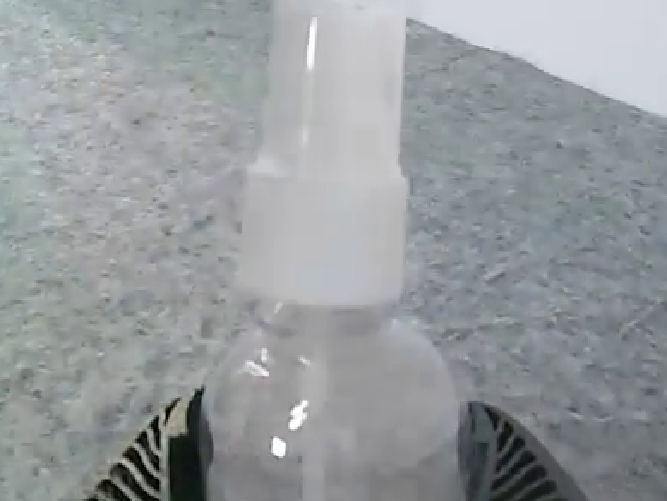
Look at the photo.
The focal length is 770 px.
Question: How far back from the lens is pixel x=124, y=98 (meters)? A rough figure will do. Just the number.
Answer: 0.43

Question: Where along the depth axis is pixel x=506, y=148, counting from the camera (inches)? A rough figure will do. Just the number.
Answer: 17

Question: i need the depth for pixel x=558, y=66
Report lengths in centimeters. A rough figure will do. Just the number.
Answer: 50

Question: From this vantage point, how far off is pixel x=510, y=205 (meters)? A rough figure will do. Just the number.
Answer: 0.40

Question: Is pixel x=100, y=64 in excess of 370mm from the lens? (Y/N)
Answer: Y.

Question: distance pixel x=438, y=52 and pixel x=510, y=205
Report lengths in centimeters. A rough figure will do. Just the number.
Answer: 15

